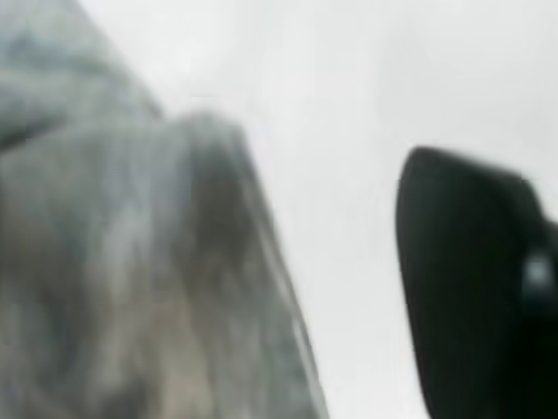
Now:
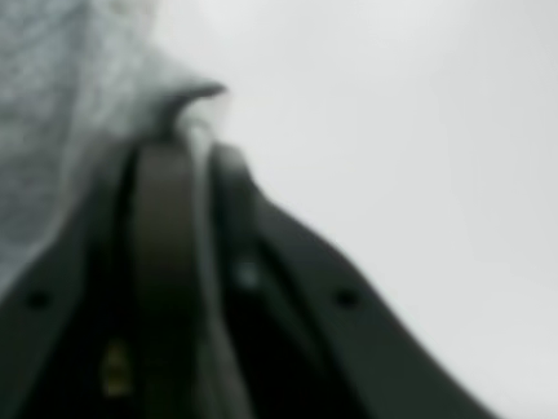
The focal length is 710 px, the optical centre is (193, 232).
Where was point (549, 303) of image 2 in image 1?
[274, 152]
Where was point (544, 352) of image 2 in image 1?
[271, 181]
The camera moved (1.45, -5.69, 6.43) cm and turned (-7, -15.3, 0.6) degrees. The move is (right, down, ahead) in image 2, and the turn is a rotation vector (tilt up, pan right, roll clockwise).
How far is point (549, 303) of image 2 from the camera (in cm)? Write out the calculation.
Same point in image 1: (274, 152)
Lens distortion: small
Without the rotation = (274, 152) rotated by (7, 15.3, -0.6) degrees = (480, 51)
Parallax in y = 51 − 303 = -252 px
Pixels from centre = 51 − 232 = -181 px
Depth = (focal length × move down − pixels from centre × move ahead) / parallax = (710 × (-5.69) − (-181) × 6.43) / (-252) = (-4039.9 − (-1163.83)) / (-252) = -2876.07 / (-252) = 11.4 cm
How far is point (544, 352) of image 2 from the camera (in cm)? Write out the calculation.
Same point in image 1: (271, 181)
Lens distortion: small
Without the rotation = (271, 181) rotated by (7, 15.3, -0.6) degrees = (476, 83)
Parallax in y = 83 − 352 = -269 px
Pixels from centre = 83 − 232 = -149 px
Depth = (focal length × move down − pixels from centre × move ahead) / parallax = (710 × (-5.69) − (-149) × 6.43) / (-269) = (-4039.9 − (-958.07)) / (-269) = -3081.83 / (-269) = 11.5 cm
